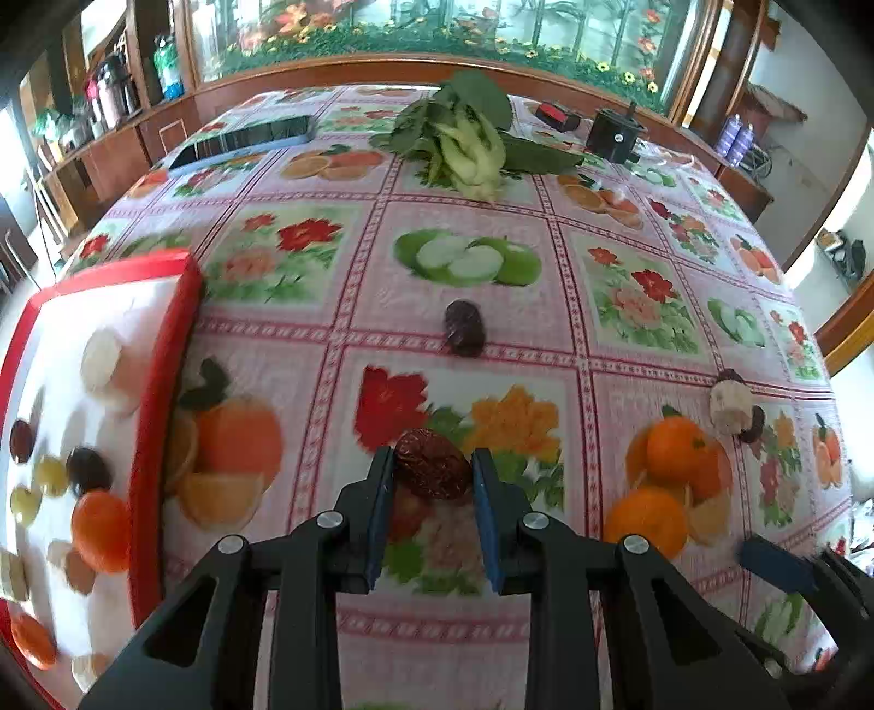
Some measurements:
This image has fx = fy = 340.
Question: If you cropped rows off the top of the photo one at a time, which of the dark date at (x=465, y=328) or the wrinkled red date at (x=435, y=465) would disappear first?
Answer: the dark date

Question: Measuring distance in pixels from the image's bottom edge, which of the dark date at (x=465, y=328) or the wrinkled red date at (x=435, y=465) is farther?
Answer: the dark date

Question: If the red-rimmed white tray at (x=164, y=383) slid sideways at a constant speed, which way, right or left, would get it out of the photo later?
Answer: right

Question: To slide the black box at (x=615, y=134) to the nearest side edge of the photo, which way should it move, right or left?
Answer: right

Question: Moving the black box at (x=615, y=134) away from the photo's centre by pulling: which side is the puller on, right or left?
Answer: right

